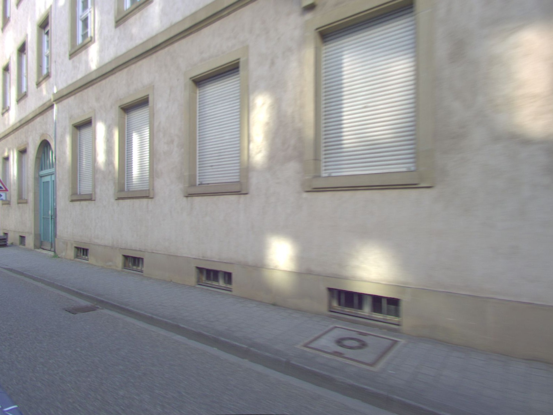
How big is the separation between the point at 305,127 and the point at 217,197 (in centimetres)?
206

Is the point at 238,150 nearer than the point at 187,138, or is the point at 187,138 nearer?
the point at 238,150

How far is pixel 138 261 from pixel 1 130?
13595mm

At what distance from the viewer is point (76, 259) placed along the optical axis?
9715mm

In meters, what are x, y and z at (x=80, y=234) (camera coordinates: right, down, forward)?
(-5.57, 0.75, 9.52)

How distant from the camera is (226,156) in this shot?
6189 mm

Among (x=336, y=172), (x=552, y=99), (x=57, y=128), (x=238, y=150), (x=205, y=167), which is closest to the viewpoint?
(x=552, y=99)

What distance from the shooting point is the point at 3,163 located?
16.0m

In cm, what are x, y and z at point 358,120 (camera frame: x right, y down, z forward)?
(111, -114, 473)

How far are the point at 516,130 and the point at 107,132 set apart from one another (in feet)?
27.7

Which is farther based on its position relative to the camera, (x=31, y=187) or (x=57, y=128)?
(x=31, y=187)

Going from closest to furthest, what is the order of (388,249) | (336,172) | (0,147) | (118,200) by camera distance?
1. (388,249)
2. (336,172)
3. (118,200)
4. (0,147)

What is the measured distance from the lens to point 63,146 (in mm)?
10208

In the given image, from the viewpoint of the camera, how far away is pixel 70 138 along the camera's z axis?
9.93m

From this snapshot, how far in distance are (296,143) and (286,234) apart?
4.30 ft

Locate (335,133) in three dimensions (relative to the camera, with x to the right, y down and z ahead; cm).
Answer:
(83, -100, 487)

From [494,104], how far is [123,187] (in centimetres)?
757

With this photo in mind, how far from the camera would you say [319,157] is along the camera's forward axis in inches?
192

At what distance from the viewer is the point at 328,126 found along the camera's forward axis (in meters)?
4.95

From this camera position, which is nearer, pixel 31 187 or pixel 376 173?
pixel 376 173

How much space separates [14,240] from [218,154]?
13.2m

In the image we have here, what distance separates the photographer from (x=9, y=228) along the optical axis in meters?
14.9

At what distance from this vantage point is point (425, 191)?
4072mm
